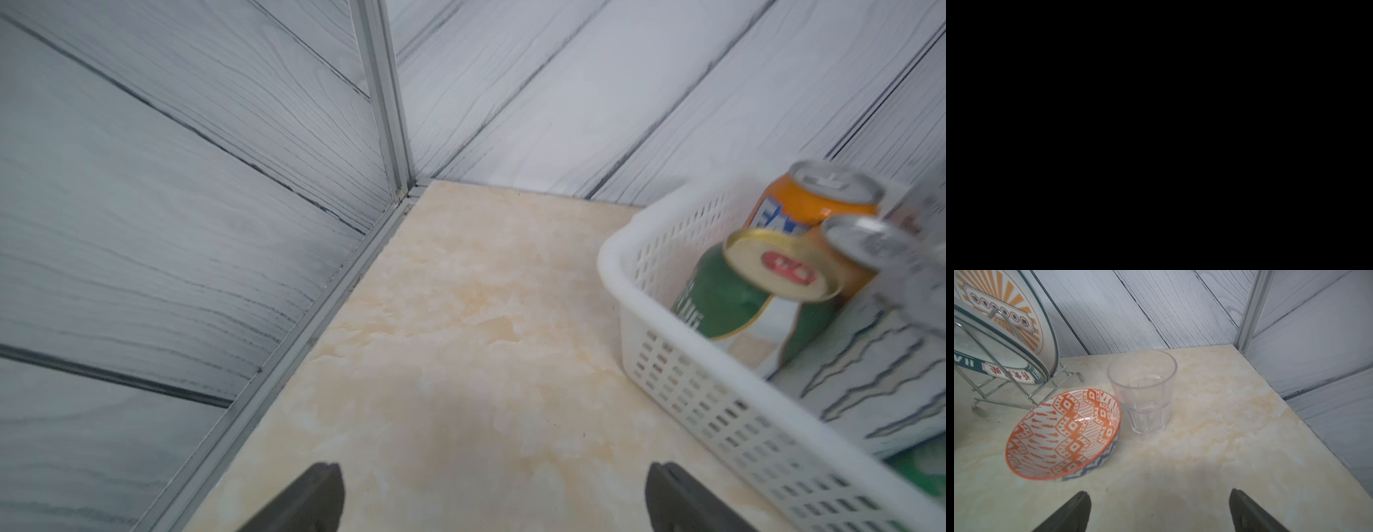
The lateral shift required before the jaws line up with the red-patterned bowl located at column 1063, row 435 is 0.132 m to the left.
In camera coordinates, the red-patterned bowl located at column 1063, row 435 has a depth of 0.196 m.
